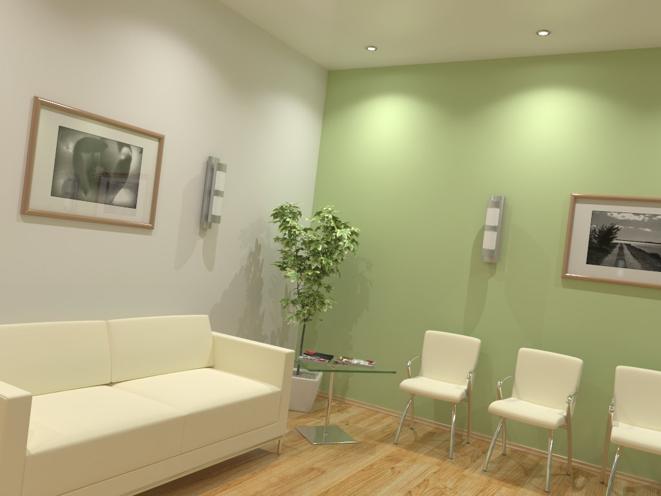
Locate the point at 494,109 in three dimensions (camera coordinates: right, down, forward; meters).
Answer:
(1.45, -1.23, 5.09)

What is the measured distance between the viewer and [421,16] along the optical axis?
441 cm

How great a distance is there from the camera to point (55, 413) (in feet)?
9.30

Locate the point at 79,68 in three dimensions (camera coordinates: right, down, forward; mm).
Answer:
(-1573, -1127, 3590)

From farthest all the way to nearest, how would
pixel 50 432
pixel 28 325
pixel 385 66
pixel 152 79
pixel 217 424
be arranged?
pixel 385 66
pixel 152 79
pixel 217 424
pixel 28 325
pixel 50 432

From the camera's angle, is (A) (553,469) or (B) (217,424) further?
(A) (553,469)

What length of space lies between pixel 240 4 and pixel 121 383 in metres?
3.03

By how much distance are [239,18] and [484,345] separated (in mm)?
3483

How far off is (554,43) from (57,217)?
3.94 meters

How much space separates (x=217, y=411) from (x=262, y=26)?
10.9ft

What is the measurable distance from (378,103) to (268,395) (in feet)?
10.4

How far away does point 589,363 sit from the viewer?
4.57 m

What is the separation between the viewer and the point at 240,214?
5038mm

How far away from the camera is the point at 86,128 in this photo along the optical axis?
3.67m

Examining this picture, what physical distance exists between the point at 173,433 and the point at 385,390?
2727mm

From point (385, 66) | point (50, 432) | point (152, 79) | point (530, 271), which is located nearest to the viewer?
point (50, 432)

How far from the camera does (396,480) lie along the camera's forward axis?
12.6ft

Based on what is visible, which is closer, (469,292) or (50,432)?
(50,432)

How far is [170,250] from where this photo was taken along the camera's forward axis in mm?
4387

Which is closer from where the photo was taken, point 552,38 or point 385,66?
point 552,38

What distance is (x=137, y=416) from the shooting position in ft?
9.76

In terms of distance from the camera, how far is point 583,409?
457 cm

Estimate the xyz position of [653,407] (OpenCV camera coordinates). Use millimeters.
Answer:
(2338, 1152, 4143)
